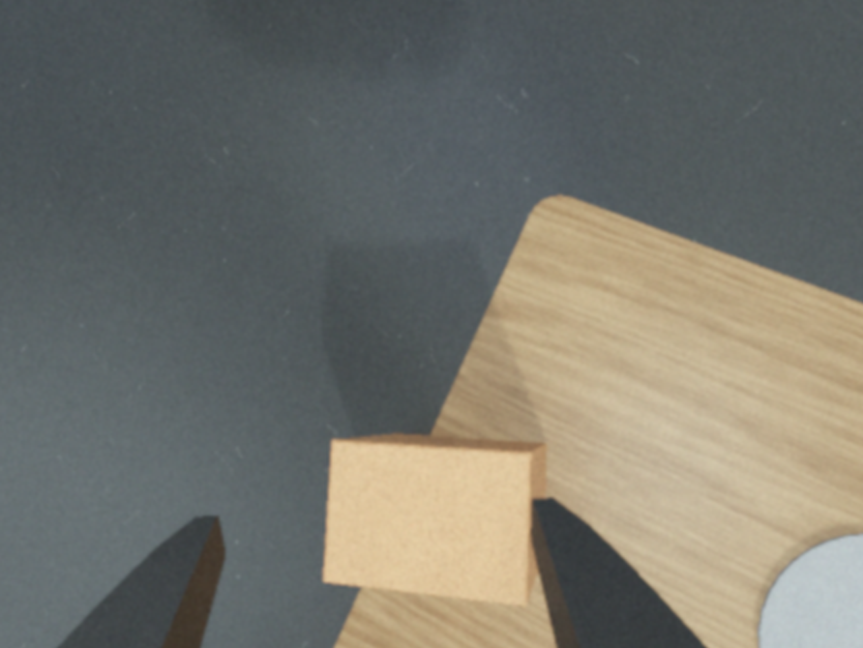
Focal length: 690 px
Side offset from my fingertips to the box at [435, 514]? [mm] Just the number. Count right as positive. 18
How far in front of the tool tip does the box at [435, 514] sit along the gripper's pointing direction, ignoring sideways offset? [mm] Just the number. 73
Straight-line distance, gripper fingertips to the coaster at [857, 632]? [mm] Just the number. 239
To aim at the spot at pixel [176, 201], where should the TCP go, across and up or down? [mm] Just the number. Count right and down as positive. [-120, -8]
